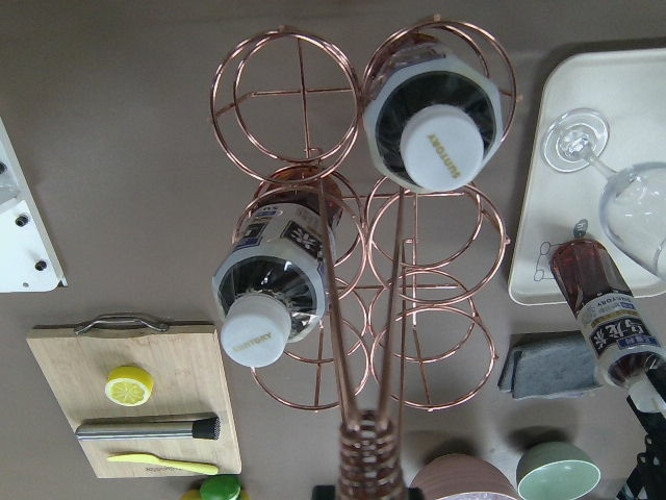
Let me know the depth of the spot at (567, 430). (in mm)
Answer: 790 mm
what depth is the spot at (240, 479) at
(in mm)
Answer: 819 mm
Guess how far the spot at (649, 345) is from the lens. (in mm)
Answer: 431 mm
